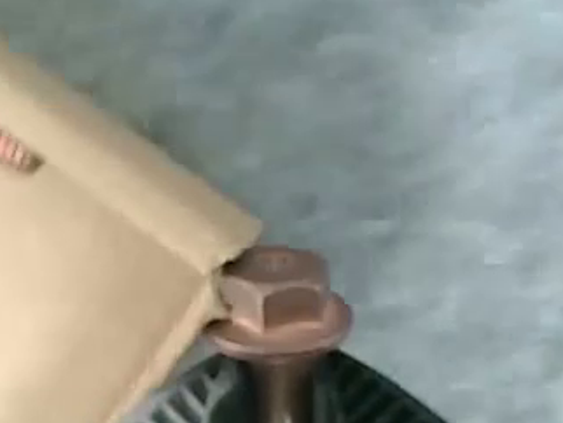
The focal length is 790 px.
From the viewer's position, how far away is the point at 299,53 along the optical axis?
0.15m

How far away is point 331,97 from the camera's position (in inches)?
5.80

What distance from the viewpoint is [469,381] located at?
0.15 metres

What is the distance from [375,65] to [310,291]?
0.178 ft

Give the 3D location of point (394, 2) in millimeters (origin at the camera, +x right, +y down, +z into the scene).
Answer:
(20, -37, 145)

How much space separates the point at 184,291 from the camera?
152mm

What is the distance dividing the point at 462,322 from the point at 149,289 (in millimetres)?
60

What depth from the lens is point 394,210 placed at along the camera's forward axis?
14.7cm

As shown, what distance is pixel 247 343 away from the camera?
0.359 feet

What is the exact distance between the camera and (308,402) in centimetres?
11.6

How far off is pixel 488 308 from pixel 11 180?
0.09 metres

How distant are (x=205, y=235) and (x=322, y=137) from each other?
0.04 metres

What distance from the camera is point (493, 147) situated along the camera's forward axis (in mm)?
143

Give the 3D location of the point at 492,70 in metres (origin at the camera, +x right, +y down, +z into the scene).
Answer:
(0.038, -0.025, 0.142)

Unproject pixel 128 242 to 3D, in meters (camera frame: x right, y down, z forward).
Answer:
(-0.029, 0.006, 0.153)

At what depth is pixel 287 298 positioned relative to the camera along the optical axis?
0.11m

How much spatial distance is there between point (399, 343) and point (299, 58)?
2.24 inches
